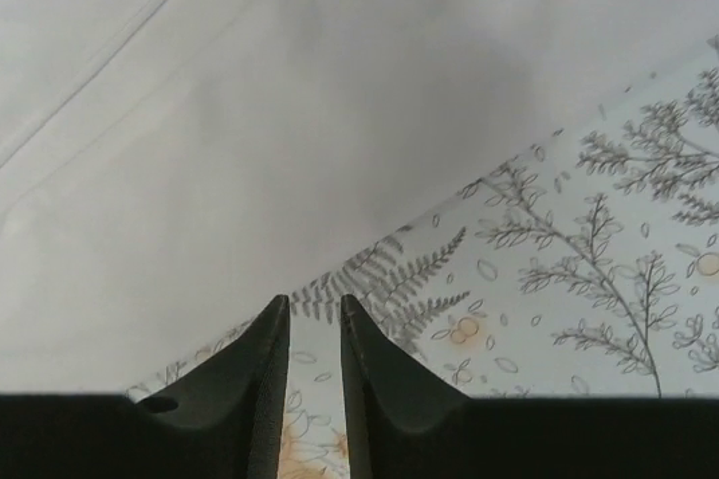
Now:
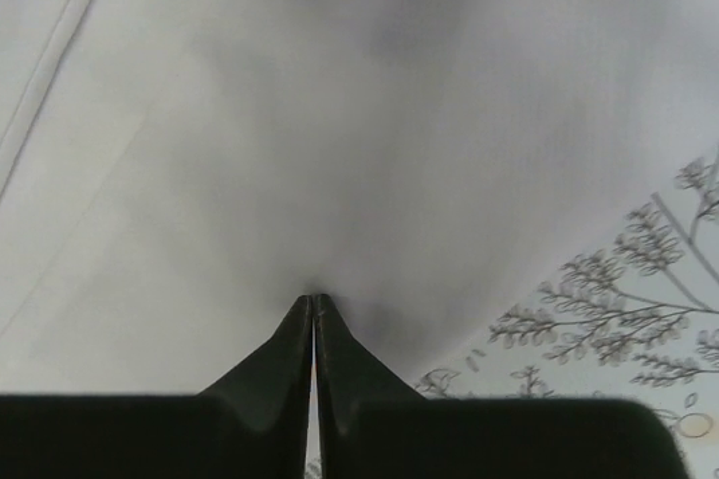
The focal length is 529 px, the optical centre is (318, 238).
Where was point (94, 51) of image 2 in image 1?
out of view
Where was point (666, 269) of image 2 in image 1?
[717, 122]
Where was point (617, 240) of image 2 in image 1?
[689, 94]
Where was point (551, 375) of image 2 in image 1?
[616, 202]
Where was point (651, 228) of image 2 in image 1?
[714, 88]
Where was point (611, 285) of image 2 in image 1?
[676, 130]
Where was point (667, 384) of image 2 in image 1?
[698, 223]
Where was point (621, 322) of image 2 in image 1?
[677, 163]
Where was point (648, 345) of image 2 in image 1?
[692, 186]
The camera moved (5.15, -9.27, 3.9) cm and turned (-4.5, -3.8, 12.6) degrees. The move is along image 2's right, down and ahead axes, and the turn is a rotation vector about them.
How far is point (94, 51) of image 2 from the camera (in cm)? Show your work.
Same point in image 1: out of view, so can't triangulate
Estimated depth ≈ 13.0 cm
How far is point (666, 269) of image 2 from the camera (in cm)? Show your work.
Same point in image 1: (717, 122)
Lens distortion: small
Without the rotation = (717, 122) rotated by (4.5, 3.8, -12.6) degrees = (744, -26)
Parallax in y = -26 − 269 = -295 px
Pixels from centre = -26 − 238 = -264 px
Depth = (focal length × move down − pixels from centre × move ahead) / parallax = (529 × (-9.27) − (-264) × 3.9) / (-295) = (-4903.83 − (-1029.6)) / (-295) = -3874.23 / (-295) = 13.1 cm
